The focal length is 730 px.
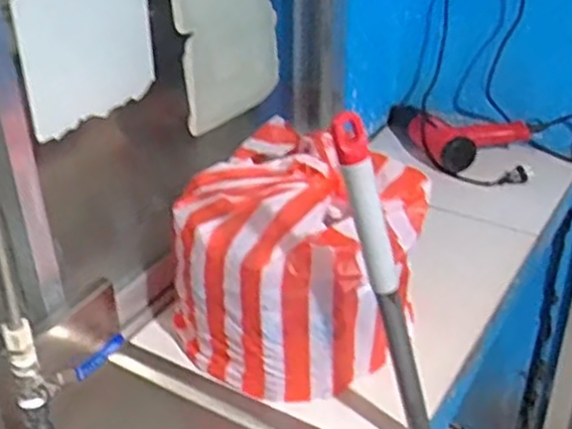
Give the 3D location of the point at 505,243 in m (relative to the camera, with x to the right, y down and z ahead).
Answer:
(0.418, 0.055, 1.421)

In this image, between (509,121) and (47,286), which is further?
(509,121)

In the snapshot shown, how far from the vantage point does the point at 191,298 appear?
0.940 metres

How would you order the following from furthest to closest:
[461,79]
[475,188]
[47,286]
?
[461,79] → [475,188] → [47,286]

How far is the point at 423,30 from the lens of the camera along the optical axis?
1587mm

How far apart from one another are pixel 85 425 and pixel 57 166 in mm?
364

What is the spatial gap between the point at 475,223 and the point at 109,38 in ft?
2.636

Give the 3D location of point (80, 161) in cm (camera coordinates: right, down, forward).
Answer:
(-27.2, -7.0, 95.7)

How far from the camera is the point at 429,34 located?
1583mm

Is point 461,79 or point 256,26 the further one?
point 461,79

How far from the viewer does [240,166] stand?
1019 millimetres

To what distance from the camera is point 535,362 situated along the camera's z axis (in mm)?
1857

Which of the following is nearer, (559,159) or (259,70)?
(259,70)

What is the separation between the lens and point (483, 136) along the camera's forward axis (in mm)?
1697

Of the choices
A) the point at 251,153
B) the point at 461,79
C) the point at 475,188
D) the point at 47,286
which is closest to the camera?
the point at 47,286

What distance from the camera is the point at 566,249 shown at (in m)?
1.730

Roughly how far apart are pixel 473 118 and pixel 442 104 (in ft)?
0.252

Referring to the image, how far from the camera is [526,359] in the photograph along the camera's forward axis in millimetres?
1873

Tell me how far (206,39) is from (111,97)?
0.184 m

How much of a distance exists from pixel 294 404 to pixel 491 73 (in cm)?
93.3

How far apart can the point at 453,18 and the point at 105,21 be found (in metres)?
0.858

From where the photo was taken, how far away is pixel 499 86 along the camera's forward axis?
1579 millimetres

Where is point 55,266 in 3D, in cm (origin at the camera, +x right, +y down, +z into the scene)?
(-28.2, 6.4, 88.5)
